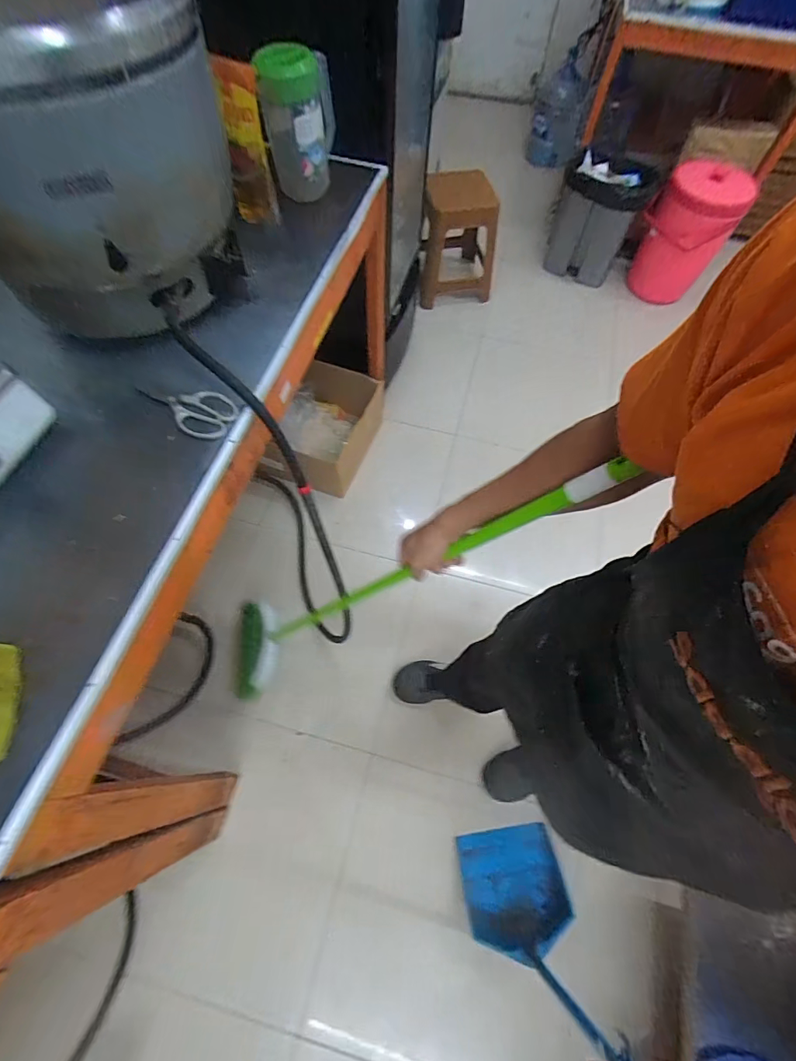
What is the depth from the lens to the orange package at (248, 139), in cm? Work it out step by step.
Opposite edges: (230, 59), (261, 224)
True size across the view ≈ 35.1 cm
Size in the image = √((261 − 230)² + (224 − 59)²) = 168 px
Focal length ≈ 450 px
Depth = focal length × true size / size in the image = 450 × 35.1 / 168 = 94.0 cm
